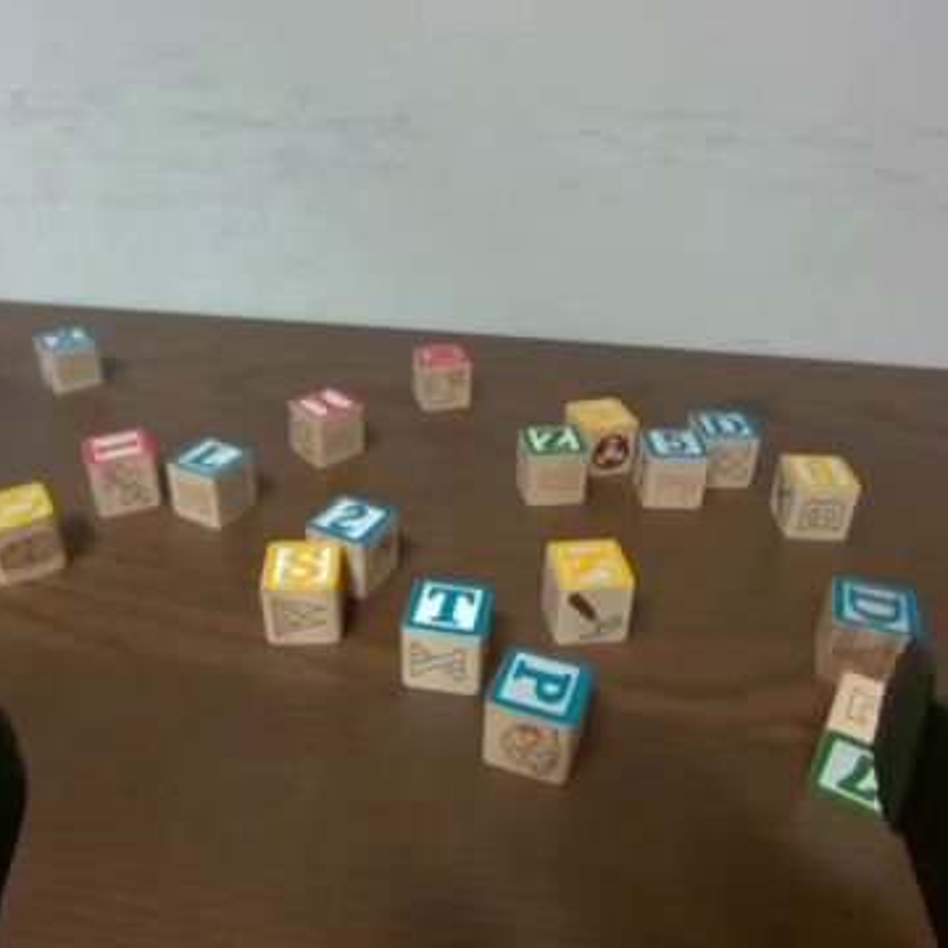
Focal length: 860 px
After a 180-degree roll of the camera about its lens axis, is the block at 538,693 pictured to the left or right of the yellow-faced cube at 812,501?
right
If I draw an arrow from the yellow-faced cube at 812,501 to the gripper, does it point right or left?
left
